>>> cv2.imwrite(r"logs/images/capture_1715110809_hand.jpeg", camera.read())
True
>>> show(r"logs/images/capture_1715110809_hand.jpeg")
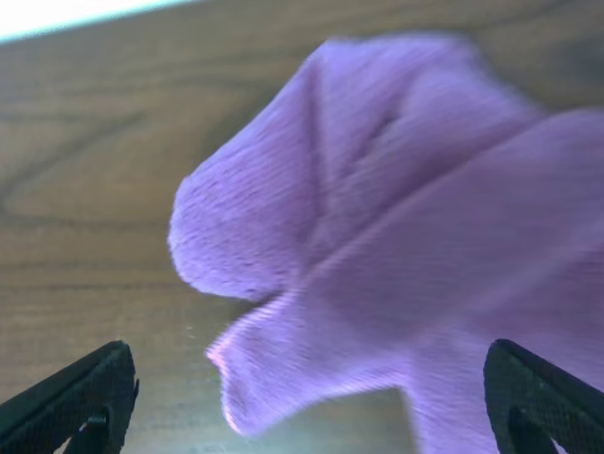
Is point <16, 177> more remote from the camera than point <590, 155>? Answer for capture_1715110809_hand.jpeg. yes
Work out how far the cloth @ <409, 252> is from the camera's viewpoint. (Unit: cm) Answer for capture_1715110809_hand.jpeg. 16.0 cm
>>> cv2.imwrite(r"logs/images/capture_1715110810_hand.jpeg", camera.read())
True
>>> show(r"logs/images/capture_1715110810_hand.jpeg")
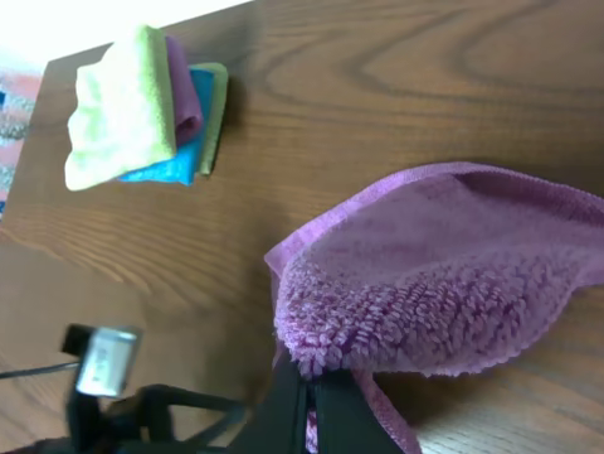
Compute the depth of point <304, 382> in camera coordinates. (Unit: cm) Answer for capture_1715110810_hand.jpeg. 7.6 cm
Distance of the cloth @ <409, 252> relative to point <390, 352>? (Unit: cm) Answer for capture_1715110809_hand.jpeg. 3.9 cm
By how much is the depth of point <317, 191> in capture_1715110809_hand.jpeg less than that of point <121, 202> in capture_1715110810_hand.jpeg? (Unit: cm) 36.5 cm
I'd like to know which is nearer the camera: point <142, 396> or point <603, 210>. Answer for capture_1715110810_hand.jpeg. point <603, 210>
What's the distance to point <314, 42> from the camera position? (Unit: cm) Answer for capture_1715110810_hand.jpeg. 39.6 cm
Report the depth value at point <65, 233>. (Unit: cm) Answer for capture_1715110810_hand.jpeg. 60.9 cm
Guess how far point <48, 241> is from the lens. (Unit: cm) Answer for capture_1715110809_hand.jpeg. 20.9 cm
